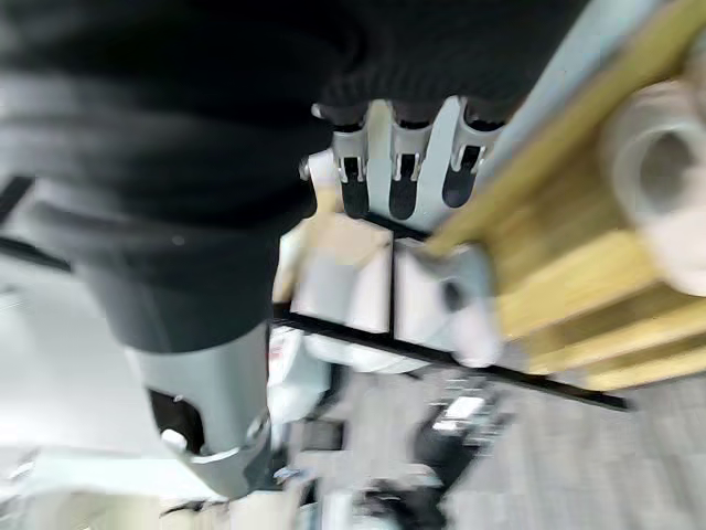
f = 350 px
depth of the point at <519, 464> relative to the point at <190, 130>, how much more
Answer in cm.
The depth of the point at <519, 464> minus the depth of the point at <190, 130> comes out to 87.0 cm.

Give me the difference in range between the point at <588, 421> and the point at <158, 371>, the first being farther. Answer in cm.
With the point at <158, 371> set to zero depth, the point at <588, 421> sits at 71.3 cm.

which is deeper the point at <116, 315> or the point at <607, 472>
Between the point at <116, 315> and the point at <607, 472>, the greater distance from the camera belongs to the point at <607, 472>.

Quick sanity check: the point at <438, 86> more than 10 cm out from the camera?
no

